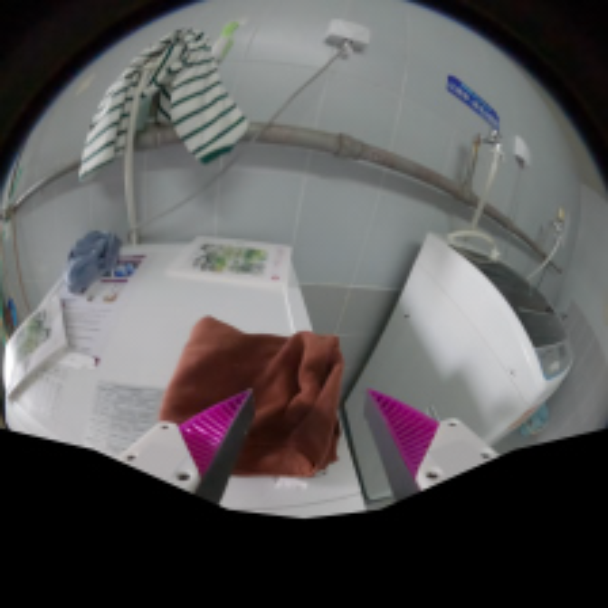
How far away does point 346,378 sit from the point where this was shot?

102 centimetres

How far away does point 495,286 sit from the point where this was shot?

35 centimetres

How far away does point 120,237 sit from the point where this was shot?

48 centimetres

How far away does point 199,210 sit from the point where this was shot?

50 centimetres

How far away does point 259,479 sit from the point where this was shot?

17 centimetres

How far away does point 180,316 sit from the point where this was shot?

32 centimetres

